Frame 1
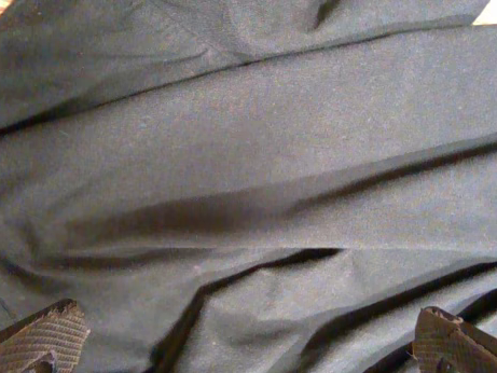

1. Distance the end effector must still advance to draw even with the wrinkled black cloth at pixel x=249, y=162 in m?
0.115 m
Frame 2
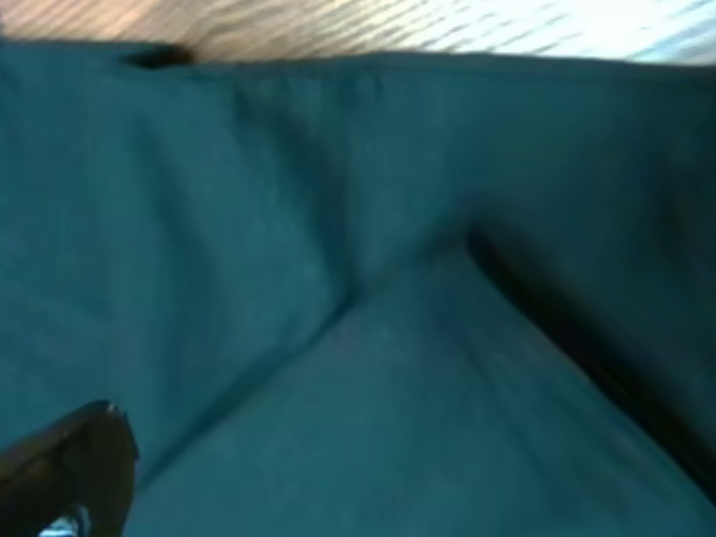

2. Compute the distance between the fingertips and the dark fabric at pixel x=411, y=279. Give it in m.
0.114 m
